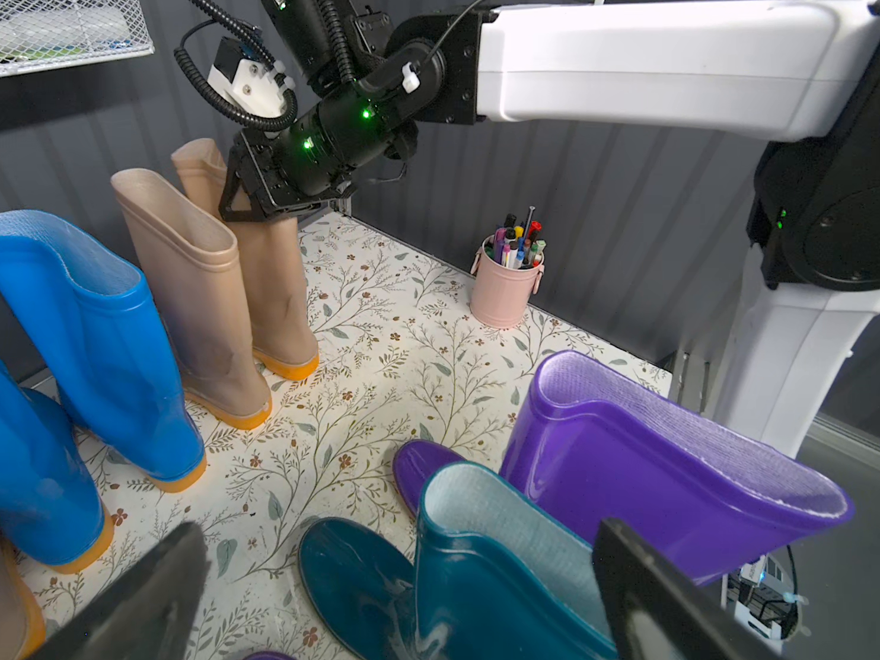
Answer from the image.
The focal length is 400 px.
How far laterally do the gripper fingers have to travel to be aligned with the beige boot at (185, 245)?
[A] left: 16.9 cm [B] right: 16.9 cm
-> [A]
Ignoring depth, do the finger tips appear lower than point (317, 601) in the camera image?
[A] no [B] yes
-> [A]
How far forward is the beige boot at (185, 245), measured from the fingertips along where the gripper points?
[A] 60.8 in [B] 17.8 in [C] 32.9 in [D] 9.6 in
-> [D]
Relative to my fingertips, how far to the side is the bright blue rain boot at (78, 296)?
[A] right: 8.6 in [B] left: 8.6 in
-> [B]
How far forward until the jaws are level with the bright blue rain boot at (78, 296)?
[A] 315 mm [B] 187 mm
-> [B]
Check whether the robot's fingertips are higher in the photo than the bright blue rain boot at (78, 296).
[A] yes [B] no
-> [B]
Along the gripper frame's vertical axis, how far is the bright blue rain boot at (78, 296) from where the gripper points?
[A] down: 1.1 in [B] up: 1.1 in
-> [A]
